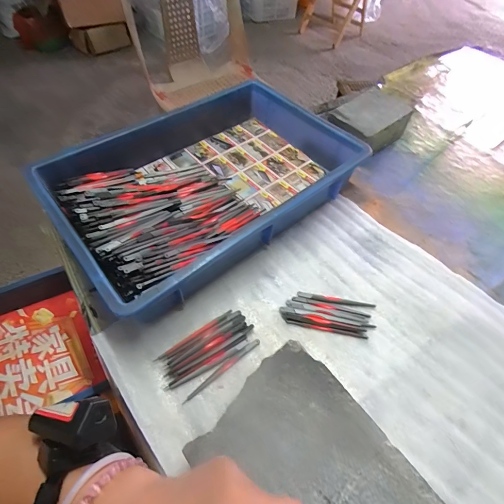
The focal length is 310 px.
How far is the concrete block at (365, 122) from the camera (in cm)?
61.1
